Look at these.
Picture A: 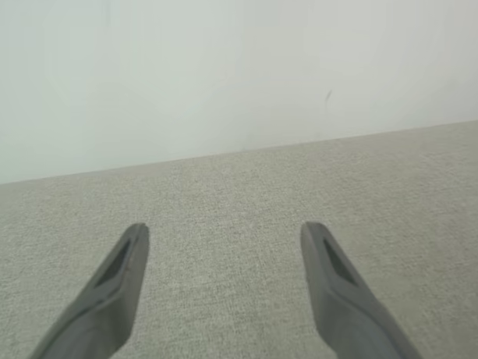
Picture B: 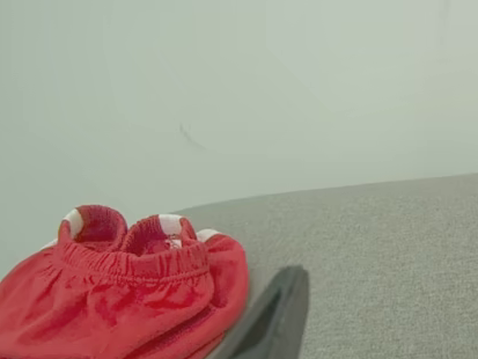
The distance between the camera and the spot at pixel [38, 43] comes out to 73.0 cm.
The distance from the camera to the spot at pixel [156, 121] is 72.0 cm.
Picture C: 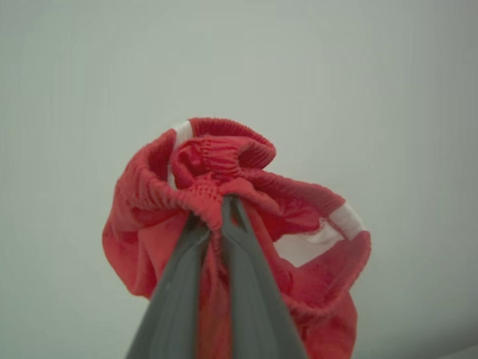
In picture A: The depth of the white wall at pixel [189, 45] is 46.7 cm.
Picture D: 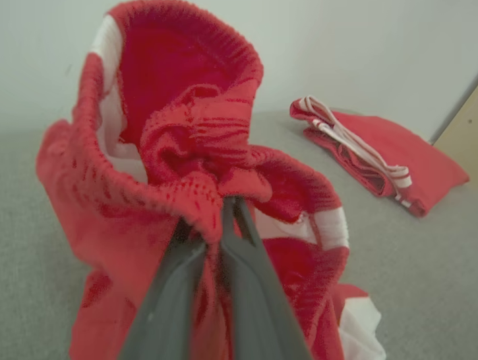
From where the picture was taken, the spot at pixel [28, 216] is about 18.8 cm away.
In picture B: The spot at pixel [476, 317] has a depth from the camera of 26.7 cm.
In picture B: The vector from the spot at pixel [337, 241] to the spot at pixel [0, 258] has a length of 60.1 cm.
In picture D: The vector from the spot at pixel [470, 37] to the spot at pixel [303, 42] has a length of 60.2 cm.
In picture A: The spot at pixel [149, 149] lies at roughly 50.8 cm from the camera.
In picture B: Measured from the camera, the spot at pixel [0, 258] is 86.0 cm away.
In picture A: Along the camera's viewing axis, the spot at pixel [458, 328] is 15.9 cm out.
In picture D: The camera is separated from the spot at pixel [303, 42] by 61.2 cm.
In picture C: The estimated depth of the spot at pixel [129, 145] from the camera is 39.0 cm.
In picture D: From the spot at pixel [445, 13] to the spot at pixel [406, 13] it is 15.0 cm.
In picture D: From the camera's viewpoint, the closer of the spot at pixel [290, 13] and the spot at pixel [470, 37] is the spot at pixel [290, 13].
